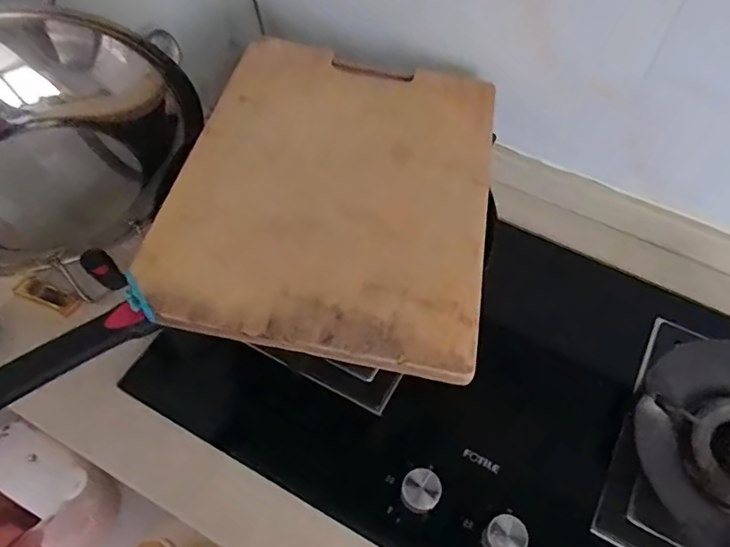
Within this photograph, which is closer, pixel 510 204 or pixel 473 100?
pixel 473 100

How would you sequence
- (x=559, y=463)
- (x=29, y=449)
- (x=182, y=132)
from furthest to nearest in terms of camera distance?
(x=29, y=449) > (x=182, y=132) > (x=559, y=463)

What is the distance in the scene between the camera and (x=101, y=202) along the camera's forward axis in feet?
2.492

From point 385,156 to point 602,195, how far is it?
32.4 centimetres

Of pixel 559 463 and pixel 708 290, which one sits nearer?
pixel 559 463

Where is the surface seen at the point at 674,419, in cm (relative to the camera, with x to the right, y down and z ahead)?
(32.4, 15.3, 55.1)

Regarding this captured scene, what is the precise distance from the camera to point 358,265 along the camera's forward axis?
1.622ft

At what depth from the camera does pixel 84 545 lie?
1151mm

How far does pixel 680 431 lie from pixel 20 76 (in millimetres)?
742

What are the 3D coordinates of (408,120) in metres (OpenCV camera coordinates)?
(0.051, -0.176, 0.624)

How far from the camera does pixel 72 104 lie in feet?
1.813

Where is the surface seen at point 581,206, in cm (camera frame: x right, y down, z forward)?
(29.6, -9.2, 73.3)

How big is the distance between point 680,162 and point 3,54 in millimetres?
848

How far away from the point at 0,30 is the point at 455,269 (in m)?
0.434

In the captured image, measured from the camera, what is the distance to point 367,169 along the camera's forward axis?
585 millimetres

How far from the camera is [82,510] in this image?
112.3 cm

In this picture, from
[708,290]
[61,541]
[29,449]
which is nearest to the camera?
[708,290]

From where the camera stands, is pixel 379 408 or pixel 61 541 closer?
pixel 379 408

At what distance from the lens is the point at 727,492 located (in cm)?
51.1

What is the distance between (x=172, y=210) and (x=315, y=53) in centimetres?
29.2

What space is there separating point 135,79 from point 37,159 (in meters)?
0.135

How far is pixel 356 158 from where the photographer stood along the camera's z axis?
0.598 meters

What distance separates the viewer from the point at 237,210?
51.5 cm
